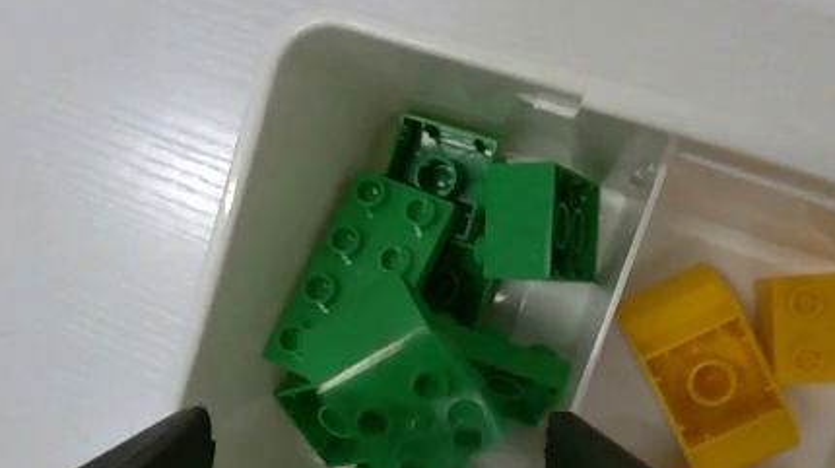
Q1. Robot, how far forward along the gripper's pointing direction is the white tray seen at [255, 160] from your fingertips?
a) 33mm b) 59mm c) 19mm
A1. b

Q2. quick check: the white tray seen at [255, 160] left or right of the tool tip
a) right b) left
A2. b

